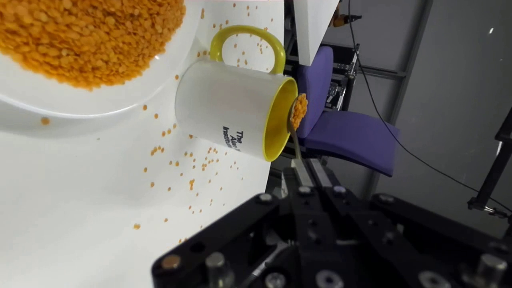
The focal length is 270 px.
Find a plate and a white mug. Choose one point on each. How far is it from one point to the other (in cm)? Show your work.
Plate: at (92, 105), depth: about 16.7 cm
White mug: at (224, 104), depth: about 23.7 cm
Offset across the image: about 7.4 cm
Depth offset = 23.7 - 16.7 = 7.0 cm
Distance = sqrt(offset across the image^2 + depth offset^2) = sqrt(7.4^2 + 7.0^2) = 10.2 cm
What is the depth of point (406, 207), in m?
0.114
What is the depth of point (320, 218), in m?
0.098
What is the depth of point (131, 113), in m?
0.215
